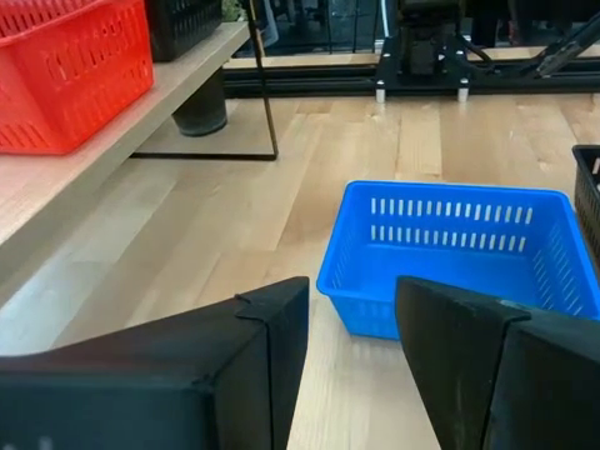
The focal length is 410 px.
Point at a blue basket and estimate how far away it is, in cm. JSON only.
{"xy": [461, 255], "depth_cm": 32.3}
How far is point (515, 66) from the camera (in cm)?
54.7
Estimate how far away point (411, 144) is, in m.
0.47
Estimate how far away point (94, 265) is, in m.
0.37
